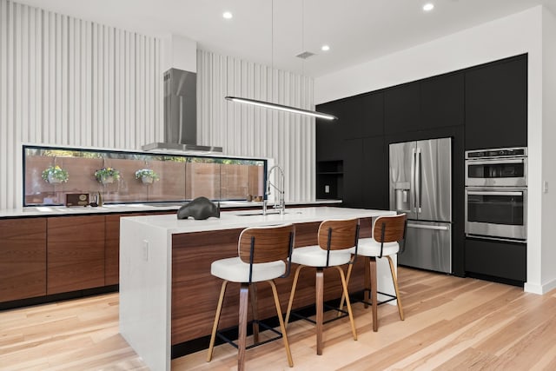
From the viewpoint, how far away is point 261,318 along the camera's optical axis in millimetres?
2939

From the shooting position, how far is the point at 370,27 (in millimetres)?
4582

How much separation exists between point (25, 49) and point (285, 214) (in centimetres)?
336

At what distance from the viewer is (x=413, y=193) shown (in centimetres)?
505

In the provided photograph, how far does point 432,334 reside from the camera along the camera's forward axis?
113 inches

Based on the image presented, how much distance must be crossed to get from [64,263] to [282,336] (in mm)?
2466

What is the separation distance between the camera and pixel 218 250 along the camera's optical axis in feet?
8.78

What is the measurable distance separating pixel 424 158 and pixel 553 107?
150cm

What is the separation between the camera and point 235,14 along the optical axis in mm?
4242

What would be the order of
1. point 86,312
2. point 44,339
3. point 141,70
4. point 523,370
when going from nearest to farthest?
point 523,370 → point 44,339 → point 86,312 → point 141,70

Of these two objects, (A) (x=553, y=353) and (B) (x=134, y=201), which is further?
(B) (x=134, y=201)

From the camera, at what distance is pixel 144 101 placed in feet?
15.9

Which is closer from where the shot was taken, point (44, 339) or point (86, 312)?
point (44, 339)

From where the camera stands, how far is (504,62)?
14.0 feet

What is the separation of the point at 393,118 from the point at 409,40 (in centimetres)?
107

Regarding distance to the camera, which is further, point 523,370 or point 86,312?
point 86,312

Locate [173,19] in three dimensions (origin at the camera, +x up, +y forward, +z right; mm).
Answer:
(1962, 4355, -1238)

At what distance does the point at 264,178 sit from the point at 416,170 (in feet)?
8.15

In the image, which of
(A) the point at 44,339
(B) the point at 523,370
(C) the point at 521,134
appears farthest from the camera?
(C) the point at 521,134

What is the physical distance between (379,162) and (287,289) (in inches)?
122

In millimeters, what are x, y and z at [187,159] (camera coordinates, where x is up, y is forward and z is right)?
(378, 5344, -1317)

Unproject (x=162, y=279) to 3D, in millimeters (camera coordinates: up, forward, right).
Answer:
(-579, 2271, -715)

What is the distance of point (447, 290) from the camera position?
4.07 metres
